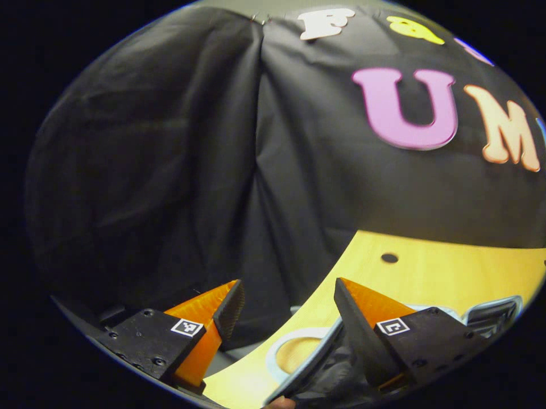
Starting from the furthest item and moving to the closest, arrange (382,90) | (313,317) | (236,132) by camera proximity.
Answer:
1. (236,132)
2. (382,90)
3. (313,317)

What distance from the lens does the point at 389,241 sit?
0.459 metres

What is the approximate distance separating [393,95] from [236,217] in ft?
2.266

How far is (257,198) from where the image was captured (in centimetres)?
71.2

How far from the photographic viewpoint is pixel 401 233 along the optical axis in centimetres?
46.4

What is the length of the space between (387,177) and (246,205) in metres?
0.507

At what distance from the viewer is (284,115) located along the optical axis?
56.2cm

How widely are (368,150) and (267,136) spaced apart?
358 millimetres

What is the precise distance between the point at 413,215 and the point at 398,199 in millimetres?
77

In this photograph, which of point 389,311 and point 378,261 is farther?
point 378,261

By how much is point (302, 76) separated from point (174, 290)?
0.957m

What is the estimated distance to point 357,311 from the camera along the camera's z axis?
3.20 inches

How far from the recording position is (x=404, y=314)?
0.064 meters

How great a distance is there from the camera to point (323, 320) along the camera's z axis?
0.260 m

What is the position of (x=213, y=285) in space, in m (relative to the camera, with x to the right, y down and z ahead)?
(-0.243, 0.361, 0.631)

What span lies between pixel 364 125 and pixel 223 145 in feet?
1.511

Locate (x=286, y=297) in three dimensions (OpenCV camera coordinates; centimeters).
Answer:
(6.0, 55.9, 84.1)

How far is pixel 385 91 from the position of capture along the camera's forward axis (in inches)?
12.94

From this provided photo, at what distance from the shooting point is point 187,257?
1.874 feet

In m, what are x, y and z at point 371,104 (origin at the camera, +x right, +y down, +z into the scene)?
(0.262, -0.318, 0.378)

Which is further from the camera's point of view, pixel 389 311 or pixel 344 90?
pixel 344 90

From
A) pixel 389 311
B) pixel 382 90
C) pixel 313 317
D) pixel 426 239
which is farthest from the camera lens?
pixel 426 239

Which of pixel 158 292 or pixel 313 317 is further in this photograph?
pixel 158 292
